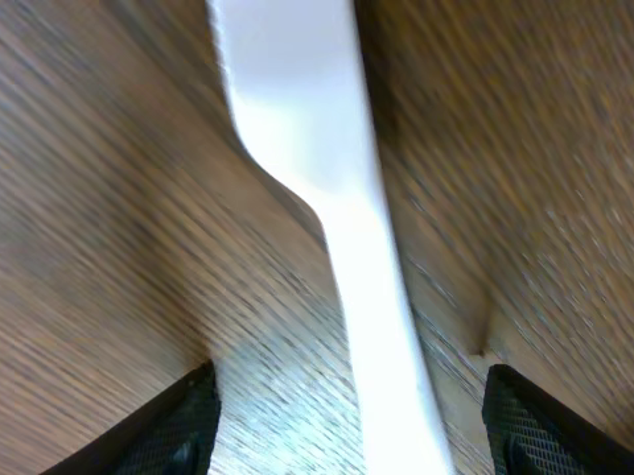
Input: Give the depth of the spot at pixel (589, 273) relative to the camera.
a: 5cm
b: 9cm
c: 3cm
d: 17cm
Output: b
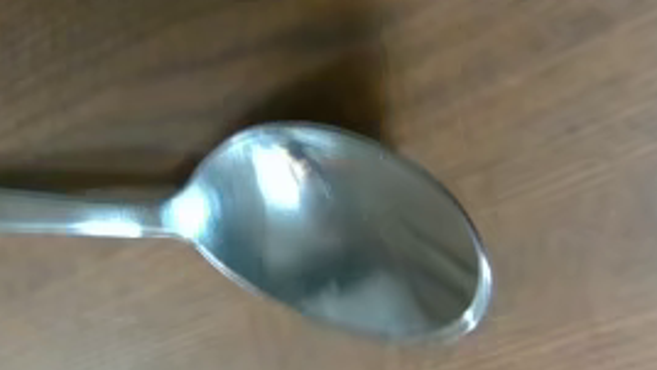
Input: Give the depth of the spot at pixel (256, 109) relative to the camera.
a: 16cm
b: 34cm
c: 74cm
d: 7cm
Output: a
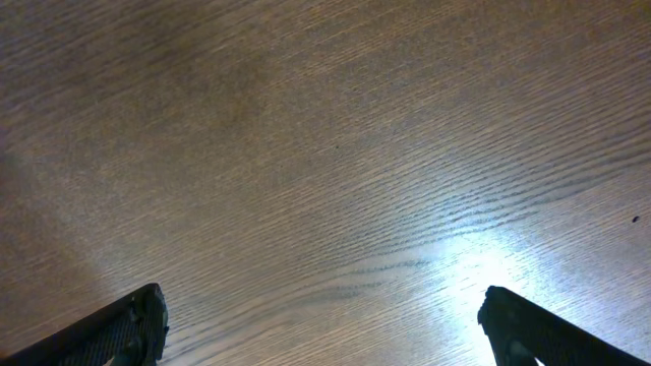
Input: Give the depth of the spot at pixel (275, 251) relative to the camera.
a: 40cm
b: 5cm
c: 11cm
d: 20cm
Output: d
